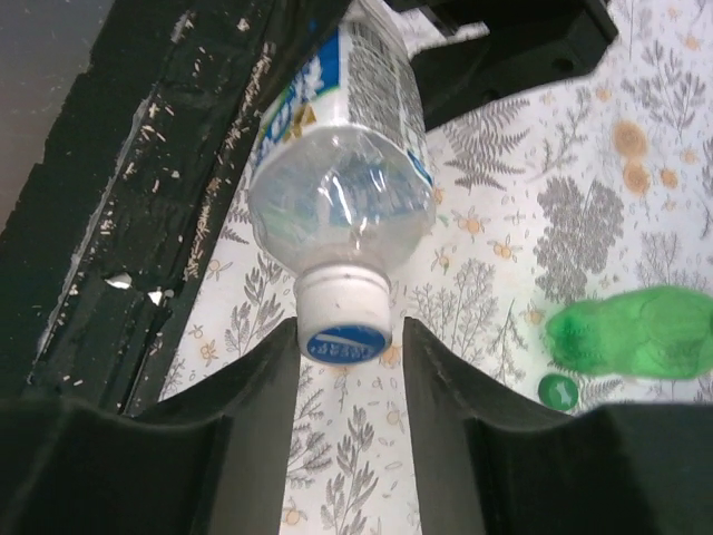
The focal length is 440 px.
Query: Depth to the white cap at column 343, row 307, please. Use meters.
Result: From where the picture was taken, the white cap at column 343, row 307 is about 0.126 meters away.
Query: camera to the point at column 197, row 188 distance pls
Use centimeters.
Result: The distance from the camera to the point at column 197, row 188 is 34.6 centimeters.
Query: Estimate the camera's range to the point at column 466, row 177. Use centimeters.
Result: The point at column 466, row 177 is at a depth of 38.6 centimeters.
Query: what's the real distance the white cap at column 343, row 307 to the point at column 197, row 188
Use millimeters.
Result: Taking depth into account, the white cap at column 343, row 307 and the point at column 197, row 188 are 263 millimeters apart.
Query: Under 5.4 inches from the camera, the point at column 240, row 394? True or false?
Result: True
